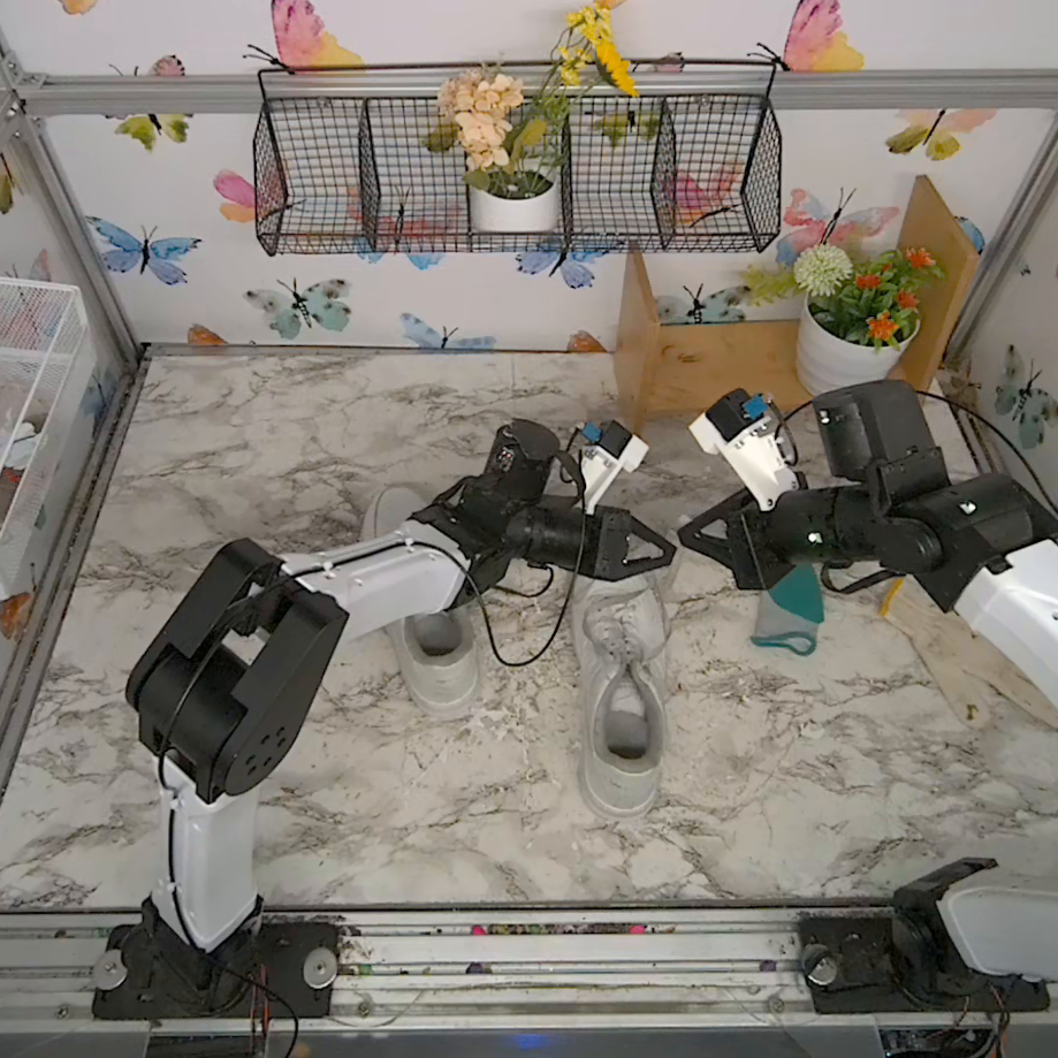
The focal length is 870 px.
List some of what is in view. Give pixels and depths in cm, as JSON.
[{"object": "white pot peach flowers", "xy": [504, 131], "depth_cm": 84.0}]
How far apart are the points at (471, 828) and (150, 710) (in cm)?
42.2
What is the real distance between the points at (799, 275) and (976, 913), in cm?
66.1
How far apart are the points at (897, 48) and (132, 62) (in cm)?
83.5
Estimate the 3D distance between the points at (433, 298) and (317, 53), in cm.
33.2
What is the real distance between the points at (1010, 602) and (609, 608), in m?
0.449
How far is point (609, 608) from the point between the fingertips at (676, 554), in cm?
10.6
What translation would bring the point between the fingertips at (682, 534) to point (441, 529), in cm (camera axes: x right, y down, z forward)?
-20.7, -1.0, -4.8
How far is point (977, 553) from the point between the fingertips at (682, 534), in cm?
27.5
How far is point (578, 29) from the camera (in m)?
0.832
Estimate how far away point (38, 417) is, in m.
0.724
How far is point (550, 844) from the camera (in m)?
0.826
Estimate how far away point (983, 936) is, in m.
0.629
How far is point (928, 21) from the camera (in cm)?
90.3
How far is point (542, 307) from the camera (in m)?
1.167
